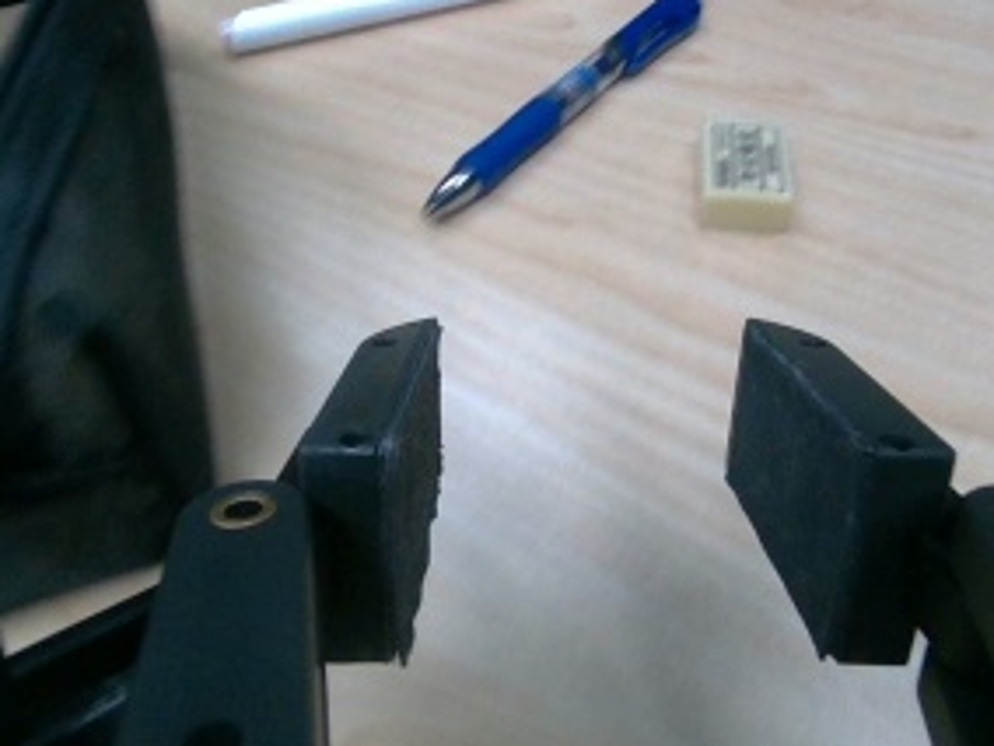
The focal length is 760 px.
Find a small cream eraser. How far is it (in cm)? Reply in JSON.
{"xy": [743, 148], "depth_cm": 20.2}
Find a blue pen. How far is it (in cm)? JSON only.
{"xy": [666, 22], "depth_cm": 25.3}
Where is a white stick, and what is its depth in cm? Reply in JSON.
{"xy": [330, 12], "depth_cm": 25.9}
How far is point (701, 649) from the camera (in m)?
0.13
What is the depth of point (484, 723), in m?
0.13
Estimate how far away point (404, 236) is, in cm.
20.2
